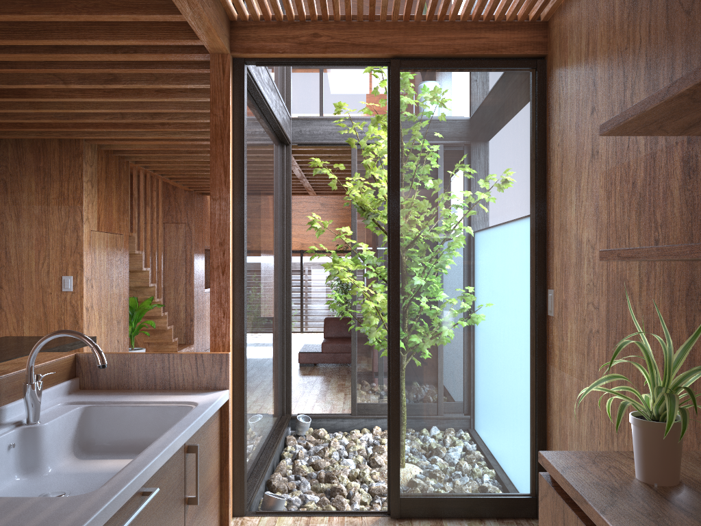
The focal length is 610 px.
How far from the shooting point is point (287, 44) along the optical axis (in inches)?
117

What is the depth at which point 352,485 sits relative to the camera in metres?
3.80

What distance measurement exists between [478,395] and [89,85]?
109 inches

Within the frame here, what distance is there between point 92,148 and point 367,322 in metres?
3.06

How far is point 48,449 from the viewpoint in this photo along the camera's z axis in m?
1.78

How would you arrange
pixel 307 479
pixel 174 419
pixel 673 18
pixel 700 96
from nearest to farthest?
pixel 700 96
pixel 673 18
pixel 174 419
pixel 307 479

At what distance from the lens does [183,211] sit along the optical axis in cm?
840

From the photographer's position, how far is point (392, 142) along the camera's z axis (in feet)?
9.83

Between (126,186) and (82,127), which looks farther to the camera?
(126,186)

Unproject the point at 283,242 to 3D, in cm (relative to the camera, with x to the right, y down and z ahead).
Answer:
(-64, -20, 502)

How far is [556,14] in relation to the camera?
285 centimetres

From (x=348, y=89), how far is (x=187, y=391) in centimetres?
354

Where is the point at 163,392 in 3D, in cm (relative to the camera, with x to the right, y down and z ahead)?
(-70, 45, 216)

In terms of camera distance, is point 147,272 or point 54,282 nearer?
point 54,282

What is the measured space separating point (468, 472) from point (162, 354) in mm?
1650

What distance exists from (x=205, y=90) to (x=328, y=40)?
1.13 meters

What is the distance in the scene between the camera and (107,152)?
551cm

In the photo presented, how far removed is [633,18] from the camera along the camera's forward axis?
80.4 inches

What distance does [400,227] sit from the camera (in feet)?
9.88

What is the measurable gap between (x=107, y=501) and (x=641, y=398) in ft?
3.82

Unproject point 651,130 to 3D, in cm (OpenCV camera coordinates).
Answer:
(73, -34, 152)

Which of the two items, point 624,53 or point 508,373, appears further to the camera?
point 508,373

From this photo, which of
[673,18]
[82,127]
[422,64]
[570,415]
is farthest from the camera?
[82,127]
